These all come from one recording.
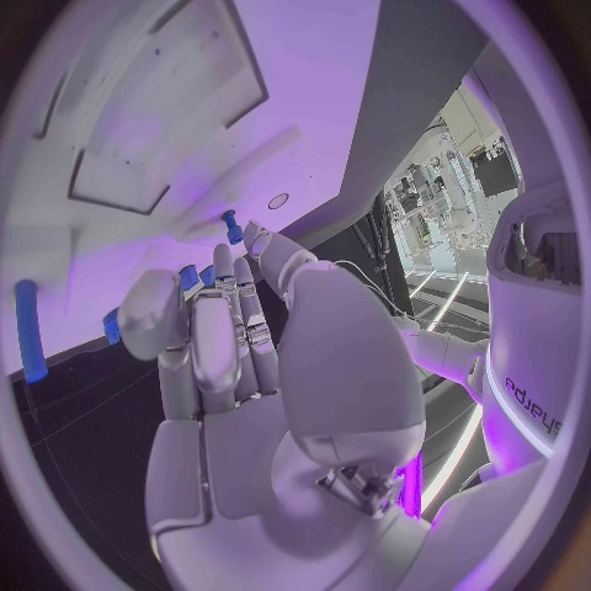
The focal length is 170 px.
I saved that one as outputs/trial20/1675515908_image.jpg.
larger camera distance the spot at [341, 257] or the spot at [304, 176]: spot at [341, 257]
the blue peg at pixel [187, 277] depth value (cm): 16.1
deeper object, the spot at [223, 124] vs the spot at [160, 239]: spot at [160, 239]
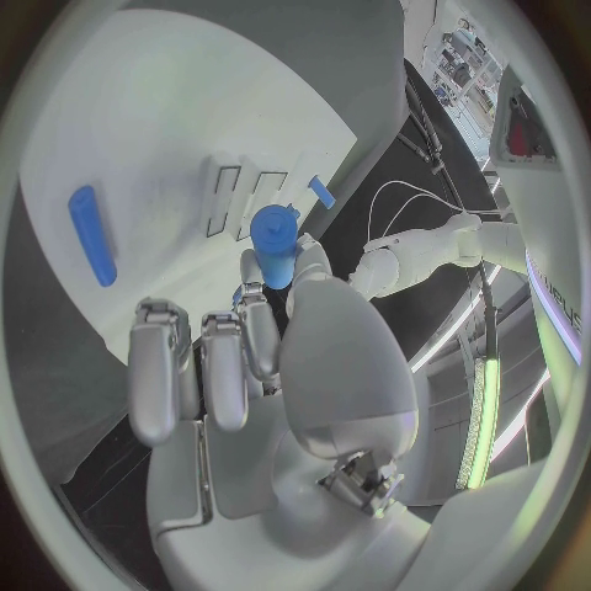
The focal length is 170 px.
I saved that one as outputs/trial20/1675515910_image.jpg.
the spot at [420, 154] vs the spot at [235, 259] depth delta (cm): 20.5
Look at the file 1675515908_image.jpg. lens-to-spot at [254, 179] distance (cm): 10.8
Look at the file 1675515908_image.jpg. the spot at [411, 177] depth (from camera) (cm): 239.8
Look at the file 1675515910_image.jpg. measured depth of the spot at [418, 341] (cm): 93.0
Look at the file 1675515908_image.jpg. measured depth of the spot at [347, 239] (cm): 65.7
